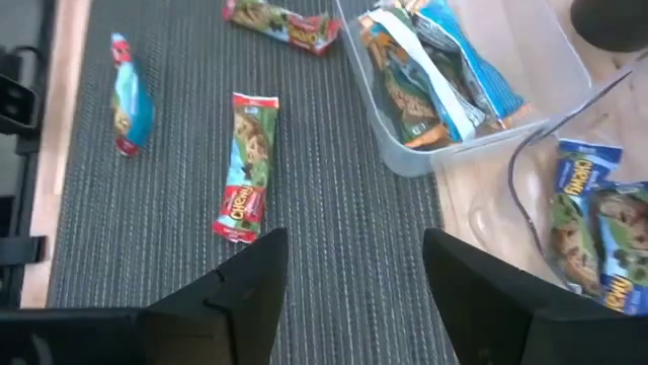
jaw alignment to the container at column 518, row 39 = Right by 0.179 meters / up by 0.077 meters
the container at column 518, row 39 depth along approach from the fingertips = 0.258 meters
